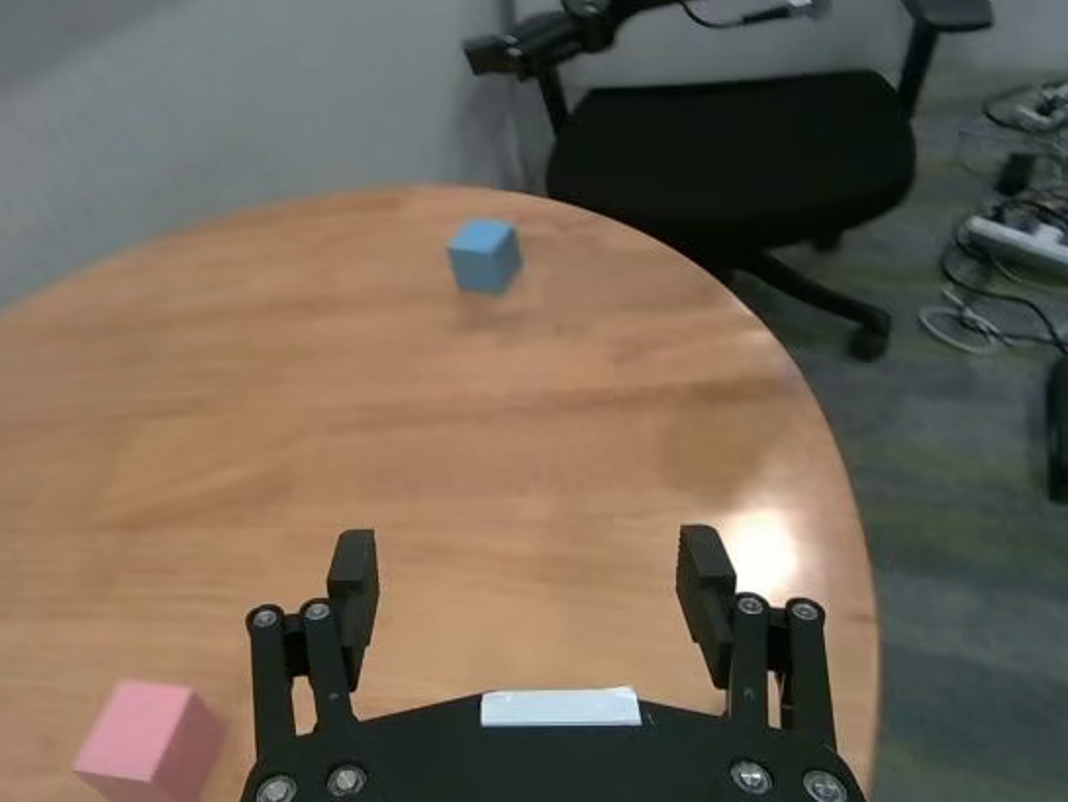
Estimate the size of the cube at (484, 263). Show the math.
Physical size ≈ 4.2 cm
Opposite edges: (484, 220), (484, 293)
Apparent size = 293 − 220 = 73 px
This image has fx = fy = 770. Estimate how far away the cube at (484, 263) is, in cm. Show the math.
Distance from the camera = focal length × physical size / apparent size = 770 × 4.2 / 73 = 44.3 cm
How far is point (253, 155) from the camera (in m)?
0.826
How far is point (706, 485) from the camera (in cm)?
31.6
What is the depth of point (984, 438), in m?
1.193
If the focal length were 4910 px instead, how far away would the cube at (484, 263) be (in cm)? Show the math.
Distance from the camera = focal length × physical size / apparent size = 4910 × 4.2 / 73 = 282.5 cm
